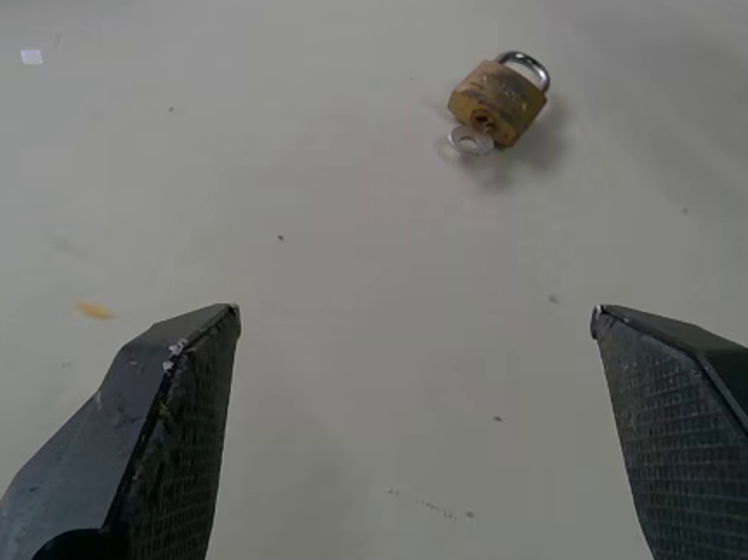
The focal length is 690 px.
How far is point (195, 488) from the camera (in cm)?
7.8
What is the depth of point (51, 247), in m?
0.158
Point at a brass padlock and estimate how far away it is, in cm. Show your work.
Location: (495, 99)
Edges: (469, 75), (524, 131)
Apparent size = sqrt((524 - 469)^2 + (131 - 75)^2) = 78 px
Real size: about 2.4 cm
Distance = focal length * real size / apparent size = 690 * 2.4 / 78 = 21.2 cm
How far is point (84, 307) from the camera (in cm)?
15.0
